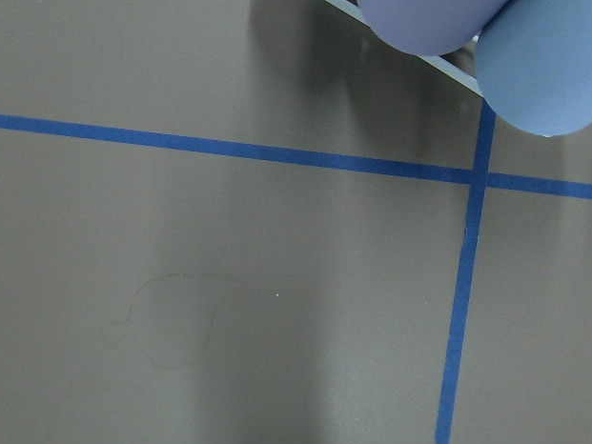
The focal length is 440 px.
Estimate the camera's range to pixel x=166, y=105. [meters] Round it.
Maybe 0.31 meters.

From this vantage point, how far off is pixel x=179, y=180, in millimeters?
Pixel x=179, y=180 sits about 314 millimeters away.

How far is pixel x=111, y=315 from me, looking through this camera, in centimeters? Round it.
32 centimeters, roughly.

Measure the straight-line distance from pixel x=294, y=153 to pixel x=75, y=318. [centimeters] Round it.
Straight line: 20 centimeters.

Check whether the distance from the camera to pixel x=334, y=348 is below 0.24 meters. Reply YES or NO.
NO

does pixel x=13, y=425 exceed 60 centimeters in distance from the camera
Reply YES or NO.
NO

